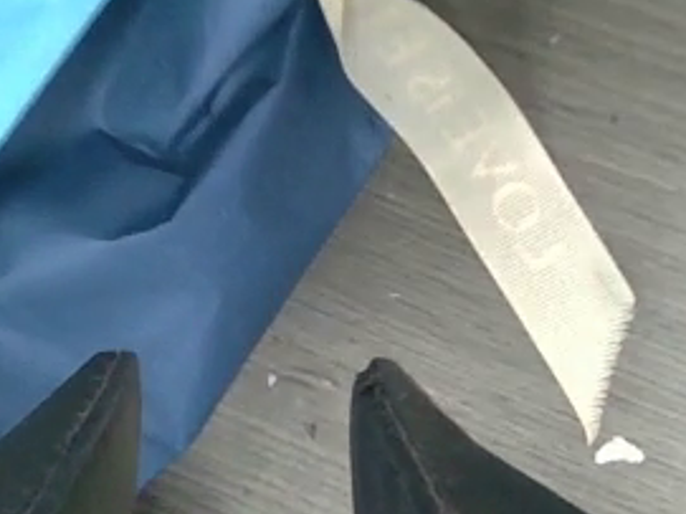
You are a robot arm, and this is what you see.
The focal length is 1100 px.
How far from the camera would you say the point at <180, 482> is? Answer in mm.
About 276 mm.

From where this photo was taken, how far away is the point at <426, 236>? Answer in mm.
About 259 mm.

Find the depth of the point at <29, 467>. Answer in mm.
About 100 mm.

Work out how far the point at <555, 302> is from the camera's viewpoint. Answer in mm.
About 256 mm.

Which object lies further away from the lens, the point at <77, 51> or the point at <573, 467>?
The point at <573, 467>.

Say the depth of the point at <472, 62>. Answer in mm.
About 245 mm.

